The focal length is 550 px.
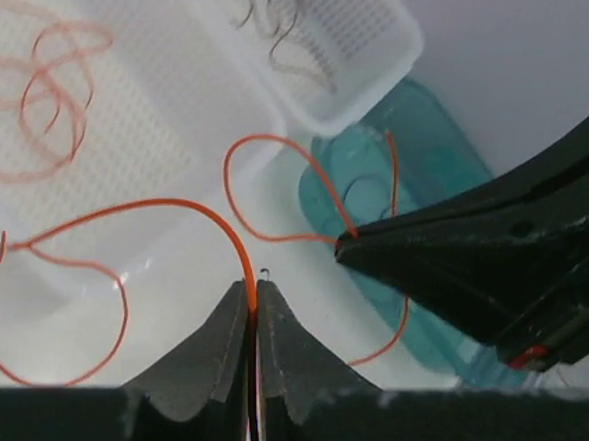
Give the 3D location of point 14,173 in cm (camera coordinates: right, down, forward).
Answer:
(-24.6, -4.1, 45.3)

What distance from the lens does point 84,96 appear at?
51.5 cm

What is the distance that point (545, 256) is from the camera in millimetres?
212

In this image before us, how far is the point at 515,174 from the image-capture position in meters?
0.235

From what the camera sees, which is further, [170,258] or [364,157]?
[364,157]

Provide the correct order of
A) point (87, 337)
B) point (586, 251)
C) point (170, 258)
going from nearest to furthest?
point (586, 251) → point (87, 337) → point (170, 258)

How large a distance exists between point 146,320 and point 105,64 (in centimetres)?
26.3

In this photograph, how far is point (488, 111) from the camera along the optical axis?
28.06 inches

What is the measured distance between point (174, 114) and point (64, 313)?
0.757 feet

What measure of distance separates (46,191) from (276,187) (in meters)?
0.253

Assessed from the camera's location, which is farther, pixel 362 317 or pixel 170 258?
pixel 362 317

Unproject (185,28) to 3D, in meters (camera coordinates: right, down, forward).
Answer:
(-0.106, -0.182, 0.509)

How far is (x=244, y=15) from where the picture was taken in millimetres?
674

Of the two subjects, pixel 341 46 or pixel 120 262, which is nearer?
pixel 120 262

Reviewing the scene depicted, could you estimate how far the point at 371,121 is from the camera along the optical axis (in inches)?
28.81

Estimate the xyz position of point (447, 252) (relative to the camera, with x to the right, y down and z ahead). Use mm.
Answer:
(61, 13, 226)

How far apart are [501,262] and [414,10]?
56.9 cm

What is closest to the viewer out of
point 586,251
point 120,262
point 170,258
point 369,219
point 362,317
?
point 586,251

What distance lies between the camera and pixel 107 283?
0.471 metres

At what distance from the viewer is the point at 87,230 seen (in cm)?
47.3

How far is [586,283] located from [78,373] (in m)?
0.384

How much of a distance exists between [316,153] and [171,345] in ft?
0.801

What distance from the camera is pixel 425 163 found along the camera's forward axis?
74.8 cm
